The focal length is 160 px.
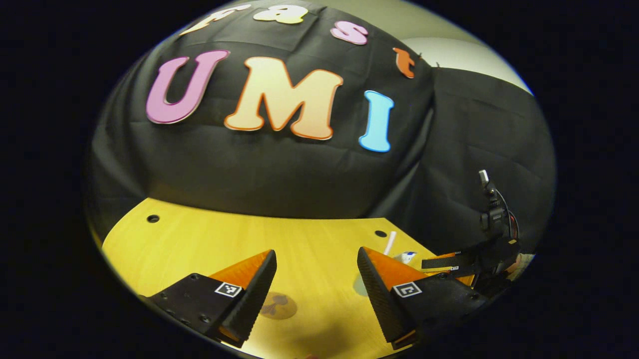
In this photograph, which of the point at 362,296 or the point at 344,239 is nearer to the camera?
the point at 362,296

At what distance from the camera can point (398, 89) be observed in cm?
54.9

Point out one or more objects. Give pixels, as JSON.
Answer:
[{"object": "toothbrush", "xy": [390, 243]}, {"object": "coaster", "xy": [278, 305]}]

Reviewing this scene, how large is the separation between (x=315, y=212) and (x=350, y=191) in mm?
161

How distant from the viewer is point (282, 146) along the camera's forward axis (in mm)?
456

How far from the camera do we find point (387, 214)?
72.3 cm

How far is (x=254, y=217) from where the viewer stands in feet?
1.65

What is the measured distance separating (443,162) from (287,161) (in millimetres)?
755

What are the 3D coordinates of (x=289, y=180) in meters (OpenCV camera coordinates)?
(-0.096, -0.014, 0.501)

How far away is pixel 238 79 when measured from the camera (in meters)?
0.33

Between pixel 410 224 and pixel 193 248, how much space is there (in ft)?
3.12

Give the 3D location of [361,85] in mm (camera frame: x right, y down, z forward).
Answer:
(158, -424, 481)

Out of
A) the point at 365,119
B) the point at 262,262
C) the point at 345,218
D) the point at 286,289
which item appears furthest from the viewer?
the point at 345,218

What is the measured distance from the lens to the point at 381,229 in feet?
2.01

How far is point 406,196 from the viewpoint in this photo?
29.18 inches

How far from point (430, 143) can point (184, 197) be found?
1.14m

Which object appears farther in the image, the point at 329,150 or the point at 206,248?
the point at 329,150

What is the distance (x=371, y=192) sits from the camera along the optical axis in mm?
643
